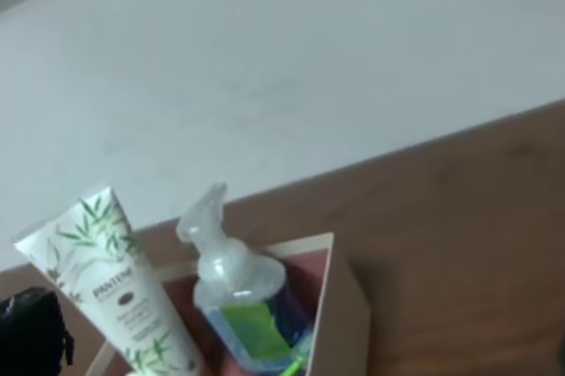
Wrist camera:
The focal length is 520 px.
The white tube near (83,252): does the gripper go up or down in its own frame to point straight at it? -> down
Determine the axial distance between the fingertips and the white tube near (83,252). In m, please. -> 0.244 meters
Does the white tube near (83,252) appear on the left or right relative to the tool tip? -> left
